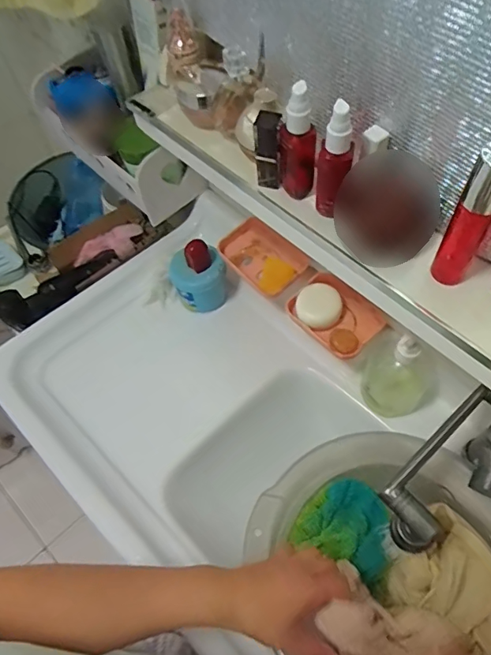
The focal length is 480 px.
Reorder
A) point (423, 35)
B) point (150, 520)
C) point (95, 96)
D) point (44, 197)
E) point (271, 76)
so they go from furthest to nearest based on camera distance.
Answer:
point (44, 197) → point (95, 96) → point (150, 520) → point (271, 76) → point (423, 35)

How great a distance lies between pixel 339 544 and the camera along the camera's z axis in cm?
58.3

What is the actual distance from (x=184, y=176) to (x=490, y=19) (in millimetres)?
526

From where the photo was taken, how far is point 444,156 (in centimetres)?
42.6

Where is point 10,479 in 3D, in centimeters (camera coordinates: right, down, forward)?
(-68.3, 44.8, 142.6)

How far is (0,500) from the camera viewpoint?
1418 mm

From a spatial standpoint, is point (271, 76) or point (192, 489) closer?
point (271, 76)

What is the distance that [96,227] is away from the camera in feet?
2.752

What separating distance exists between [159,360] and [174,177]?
0.966 ft

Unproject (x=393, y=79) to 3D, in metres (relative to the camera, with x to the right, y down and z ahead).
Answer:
(0.126, -0.210, 0.410)

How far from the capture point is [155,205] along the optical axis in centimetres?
78.3

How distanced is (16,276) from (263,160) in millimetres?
646

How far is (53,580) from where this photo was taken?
0.369m

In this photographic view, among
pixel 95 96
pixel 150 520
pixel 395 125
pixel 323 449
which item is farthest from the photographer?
pixel 95 96

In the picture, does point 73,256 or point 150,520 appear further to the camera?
point 73,256

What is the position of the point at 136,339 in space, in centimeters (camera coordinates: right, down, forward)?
(-17.4, 2.2, 78.8)

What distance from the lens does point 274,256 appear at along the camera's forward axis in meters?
0.716

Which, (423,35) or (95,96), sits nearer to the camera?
(423,35)

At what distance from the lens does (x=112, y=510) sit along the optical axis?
702mm

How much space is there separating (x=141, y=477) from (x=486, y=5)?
0.772m

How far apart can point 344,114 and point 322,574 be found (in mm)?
430

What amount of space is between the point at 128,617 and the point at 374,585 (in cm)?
34.6

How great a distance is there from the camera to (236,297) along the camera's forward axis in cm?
78.7
